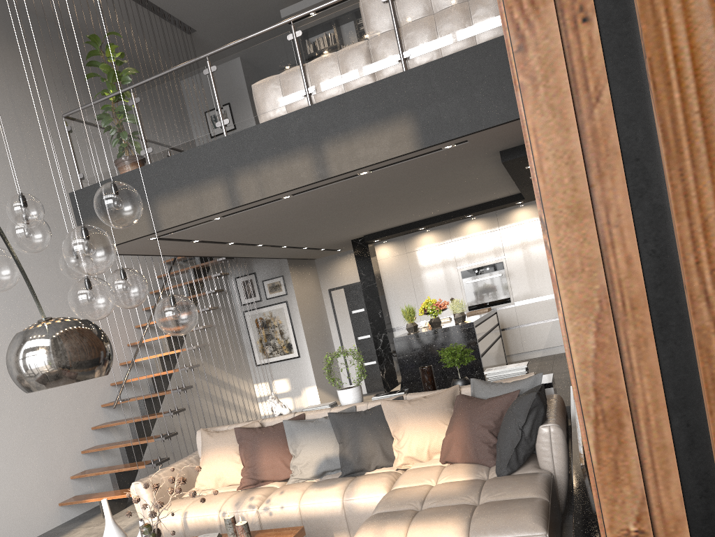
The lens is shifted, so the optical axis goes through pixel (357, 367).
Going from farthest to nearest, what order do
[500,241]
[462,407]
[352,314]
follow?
[352,314], [500,241], [462,407]

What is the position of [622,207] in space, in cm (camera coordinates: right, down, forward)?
(25, -15, 57)

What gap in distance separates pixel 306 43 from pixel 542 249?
17.1ft

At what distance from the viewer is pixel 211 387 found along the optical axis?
964cm

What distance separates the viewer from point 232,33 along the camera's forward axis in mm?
9092

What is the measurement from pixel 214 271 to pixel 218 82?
5.21 meters

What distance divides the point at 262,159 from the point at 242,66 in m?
0.81

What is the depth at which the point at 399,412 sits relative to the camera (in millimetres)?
4431

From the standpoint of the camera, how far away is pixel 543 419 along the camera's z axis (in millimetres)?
3662

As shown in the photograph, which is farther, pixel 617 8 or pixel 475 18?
pixel 475 18

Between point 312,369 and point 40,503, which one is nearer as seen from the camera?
point 40,503

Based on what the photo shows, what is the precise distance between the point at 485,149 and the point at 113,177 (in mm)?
3428

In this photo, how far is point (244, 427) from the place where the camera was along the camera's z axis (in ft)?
16.4

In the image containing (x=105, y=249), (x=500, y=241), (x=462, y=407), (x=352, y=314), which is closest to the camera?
(x=105, y=249)

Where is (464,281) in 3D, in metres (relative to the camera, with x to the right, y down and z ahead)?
(1.67, -1.35, 9.50)

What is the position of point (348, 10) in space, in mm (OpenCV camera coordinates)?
(-70, -2844, 4871)

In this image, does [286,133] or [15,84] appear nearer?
[286,133]

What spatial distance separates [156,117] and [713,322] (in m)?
5.90

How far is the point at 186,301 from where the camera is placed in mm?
3428

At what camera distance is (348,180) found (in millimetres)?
5298

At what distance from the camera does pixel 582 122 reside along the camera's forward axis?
1.86 ft

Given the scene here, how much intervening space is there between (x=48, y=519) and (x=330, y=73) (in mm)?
5227

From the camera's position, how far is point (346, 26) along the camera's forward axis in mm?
4895
